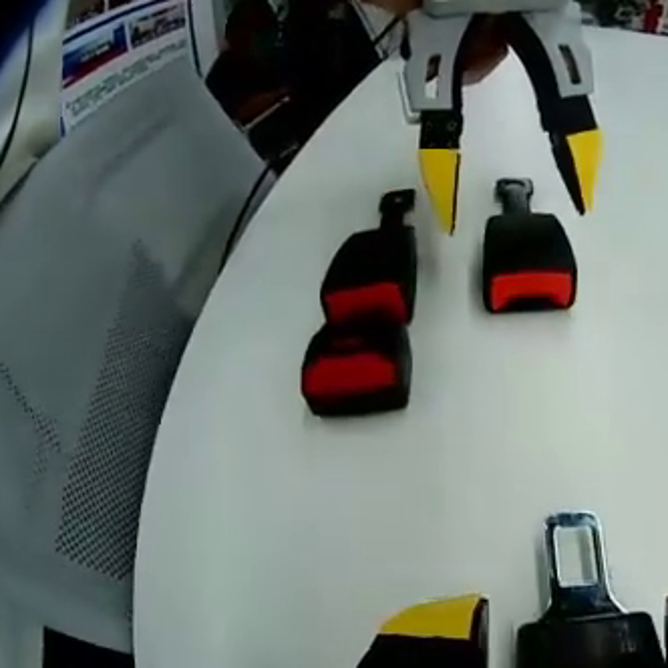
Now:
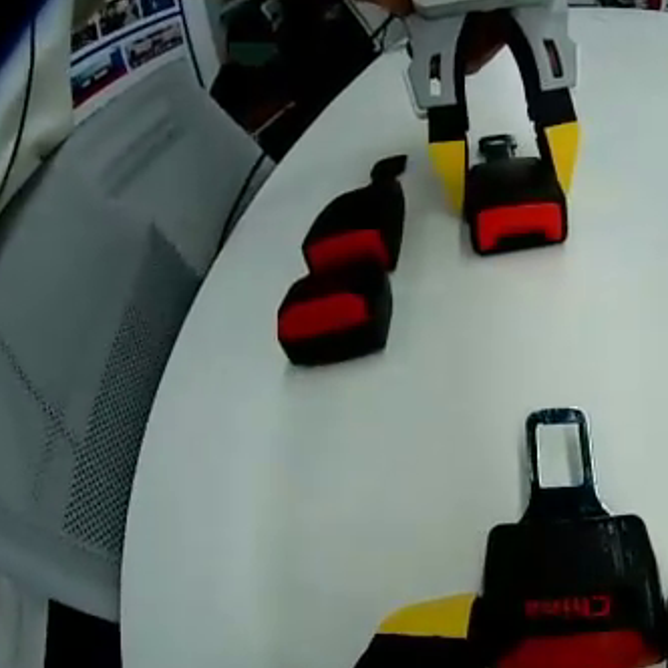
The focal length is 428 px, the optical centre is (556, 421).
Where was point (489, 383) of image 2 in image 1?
[506, 447]
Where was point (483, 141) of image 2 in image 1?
[500, 184]
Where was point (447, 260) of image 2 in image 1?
[458, 312]
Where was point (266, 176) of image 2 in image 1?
[267, 191]
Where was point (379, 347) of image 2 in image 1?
[401, 405]
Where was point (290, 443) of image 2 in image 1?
[315, 493]
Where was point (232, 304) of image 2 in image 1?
[239, 335]
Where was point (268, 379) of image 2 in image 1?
[286, 424]
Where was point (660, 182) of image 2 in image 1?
[659, 239]
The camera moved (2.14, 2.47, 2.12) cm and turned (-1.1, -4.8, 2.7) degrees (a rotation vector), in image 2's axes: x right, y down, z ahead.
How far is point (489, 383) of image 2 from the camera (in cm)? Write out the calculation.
In image 1: (506, 447)
Lens distortion: small
Corrected for the turn = (506, 447) rotated by (1.1, 4.8, -2.7) degrees = (543, 440)
Parallax in y = 440 − 383 = 57 px
Pixels from centre = 440 − 421 = 19 px
Depth = (focal length × move down − pixels from centre × move ahead) ÷ parallax = (428 × 2.47 − 19 × 2.12) ÷ 57 = (1057.16 − 40.28) ÷ 57 = 1016.88 ÷ 57 = 17.8 cm
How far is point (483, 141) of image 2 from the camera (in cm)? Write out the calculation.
In image 1: (500, 184)
Lens distortion: too large to triangulate
Depth by eye ≈ 27.1 cm
